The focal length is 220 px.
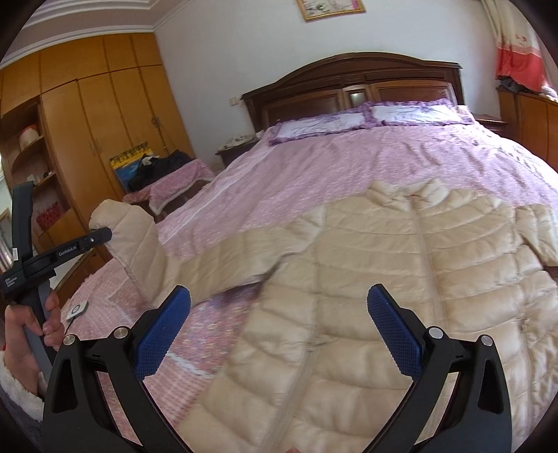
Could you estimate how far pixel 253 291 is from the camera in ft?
1.00

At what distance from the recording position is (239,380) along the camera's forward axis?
7.09 inches

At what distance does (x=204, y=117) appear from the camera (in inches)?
83.10

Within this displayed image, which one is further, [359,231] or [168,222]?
[168,222]

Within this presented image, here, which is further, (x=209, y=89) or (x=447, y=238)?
(x=209, y=89)

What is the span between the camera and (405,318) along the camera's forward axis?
0.07m

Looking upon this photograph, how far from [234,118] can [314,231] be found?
2089mm

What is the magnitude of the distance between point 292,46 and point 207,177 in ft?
4.77

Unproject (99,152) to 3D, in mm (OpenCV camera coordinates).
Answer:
(-1524, -646, 1298)

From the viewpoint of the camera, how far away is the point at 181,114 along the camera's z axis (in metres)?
2.16

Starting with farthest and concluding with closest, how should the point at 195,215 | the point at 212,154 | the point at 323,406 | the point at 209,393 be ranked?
the point at 212,154 > the point at 195,215 > the point at 209,393 > the point at 323,406

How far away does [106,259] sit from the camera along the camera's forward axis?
1404 mm

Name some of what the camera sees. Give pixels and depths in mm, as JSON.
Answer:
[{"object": "beige quilted puffer jacket", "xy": [400, 279], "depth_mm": 217}]

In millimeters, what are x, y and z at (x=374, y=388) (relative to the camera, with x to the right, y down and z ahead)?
(83, 136, 130)

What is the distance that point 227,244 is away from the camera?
396 mm

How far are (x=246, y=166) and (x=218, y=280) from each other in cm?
86.3

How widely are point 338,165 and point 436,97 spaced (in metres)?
1.48

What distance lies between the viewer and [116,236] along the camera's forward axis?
24.3 cm
